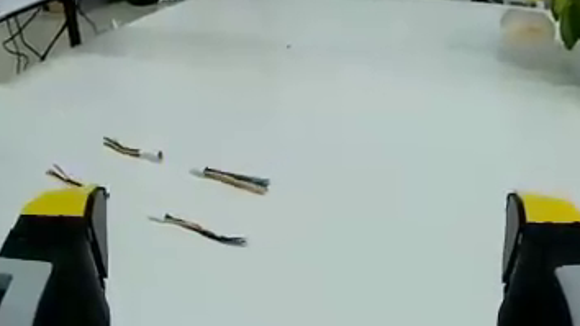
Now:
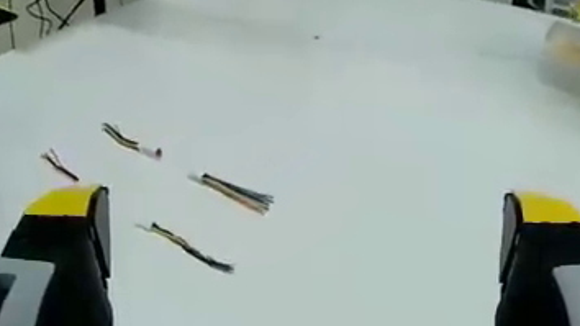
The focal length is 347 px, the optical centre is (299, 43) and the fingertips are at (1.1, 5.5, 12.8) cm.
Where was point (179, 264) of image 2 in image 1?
[194, 245]
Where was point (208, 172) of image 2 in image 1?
[210, 167]
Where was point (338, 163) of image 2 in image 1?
[323, 147]
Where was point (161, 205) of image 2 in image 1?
[167, 199]
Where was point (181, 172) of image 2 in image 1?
[183, 169]
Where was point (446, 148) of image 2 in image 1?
[419, 127]
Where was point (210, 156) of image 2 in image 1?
[207, 153]
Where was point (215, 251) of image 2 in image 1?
[227, 230]
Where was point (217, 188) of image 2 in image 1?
[219, 178]
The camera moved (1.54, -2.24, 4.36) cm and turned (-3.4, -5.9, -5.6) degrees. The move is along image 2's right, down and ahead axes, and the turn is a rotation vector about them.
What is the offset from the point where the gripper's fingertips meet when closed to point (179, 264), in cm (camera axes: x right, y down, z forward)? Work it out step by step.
In image 1: (194, 245)
Lens distortion: too large to triangulate
Depth ≈ 20.3 cm
Right of the camera ≈ -8.7 cm
Down from the camera ≈ 16.0 cm
From the fingertips = (right, down, depth) − fingertips = (-8.7, 16.0, 20.3) − (1.1, 5.5, 12.8) = (-9.8, 10.5, 7.5) cm
Between the fingers? no
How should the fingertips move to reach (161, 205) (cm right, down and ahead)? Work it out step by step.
In image 1: (167, 199)
Lens distortion: too large to triangulate
Depth ≈ 25.5 cm
Right of the camera ≈ -11.7 cm
Down from the camera ≈ 13.8 cm
From the fingertips = (right, down, depth) − fingertips = (-11.7, 13.8, 25.5) − (1.1, 5.5, 12.8) = (-12.8, 8.3, 12.7) cm
Between the fingers? no
